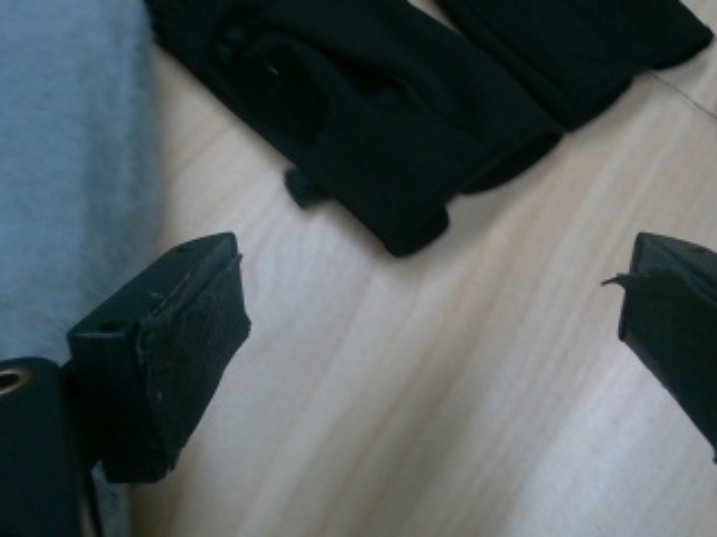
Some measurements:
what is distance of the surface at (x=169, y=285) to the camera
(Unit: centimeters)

8.0 cm

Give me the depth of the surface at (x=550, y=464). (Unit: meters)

0.137 m

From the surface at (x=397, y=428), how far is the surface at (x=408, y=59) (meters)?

0.136 m

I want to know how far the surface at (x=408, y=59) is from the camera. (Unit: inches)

7.3 in

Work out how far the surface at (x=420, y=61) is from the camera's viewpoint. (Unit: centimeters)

18.6 cm

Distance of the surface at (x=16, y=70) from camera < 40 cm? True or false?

true

